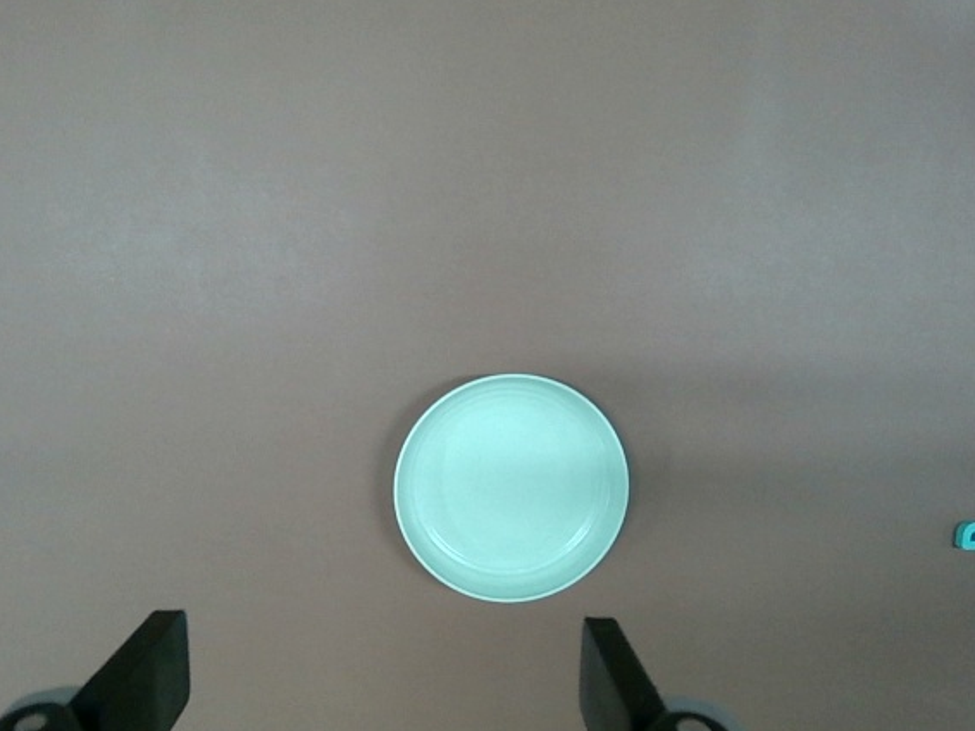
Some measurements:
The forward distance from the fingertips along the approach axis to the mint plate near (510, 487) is 41.9 centimetres.
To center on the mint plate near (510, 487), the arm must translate right.
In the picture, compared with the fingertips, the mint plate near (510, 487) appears higher.
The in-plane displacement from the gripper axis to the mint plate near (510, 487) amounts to 8.1 centimetres to the right and 5.3 centimetres down.
